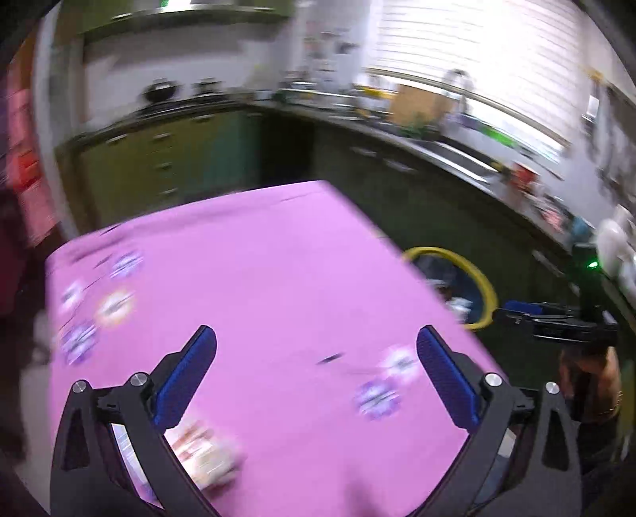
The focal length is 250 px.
> Which one is farther, camera-wise: the spot at pixel <344, 106> or the pink cloth seen at <258, 278>? Format: JSON
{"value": "spot at pixel <344, 106>"}
> Please tell me the depth of the spot at pixel <467, 396> as seen from the camera. [meters] Roughly is fine. Format: JSON
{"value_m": 0.06}
> Does the gap between the lens and the sink exceed 2 metres? Format: JSON
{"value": false}
> Distance of the spot at pixel <452, 169> from the lens? [meters] Roughly is fine. Format: JSON
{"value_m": 0.68}
